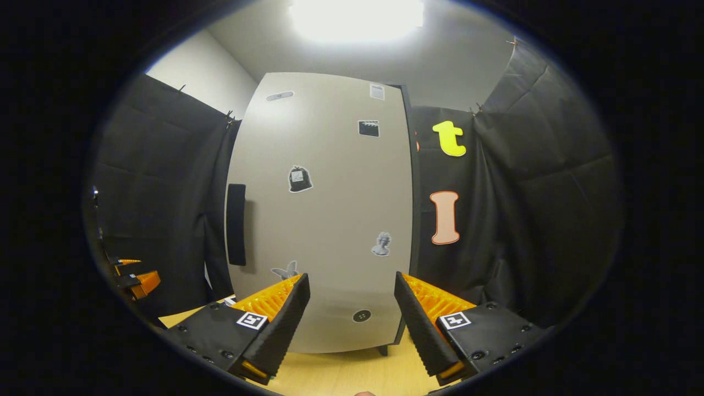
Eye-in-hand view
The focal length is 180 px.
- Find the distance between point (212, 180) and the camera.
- 826 millimetres
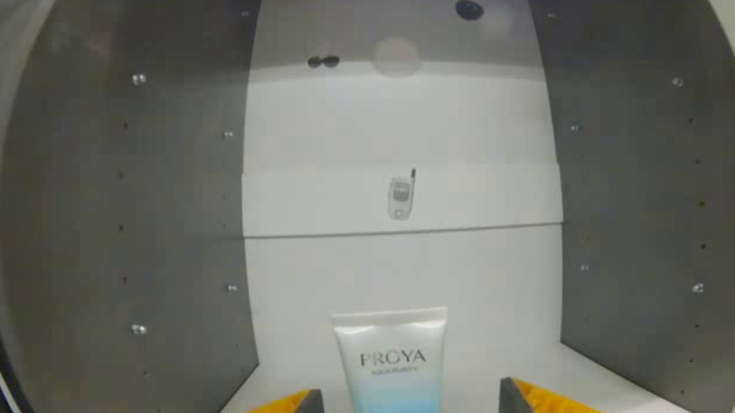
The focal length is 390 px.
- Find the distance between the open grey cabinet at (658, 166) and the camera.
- 225 millimetres
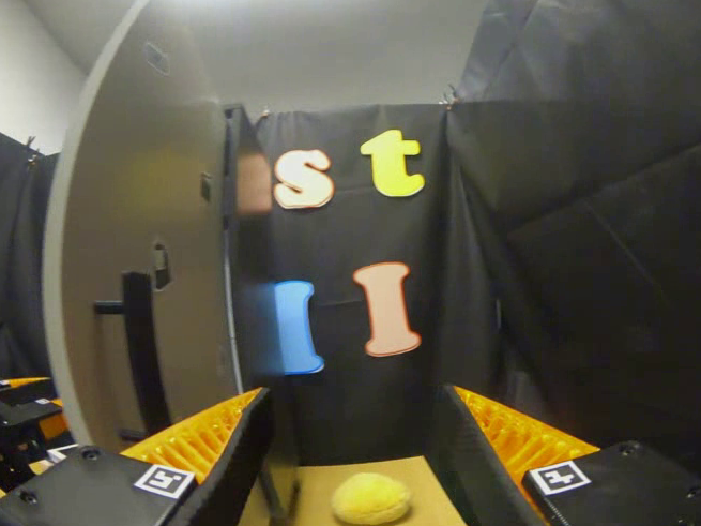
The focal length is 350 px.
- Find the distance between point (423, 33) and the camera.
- 1216 millimetres
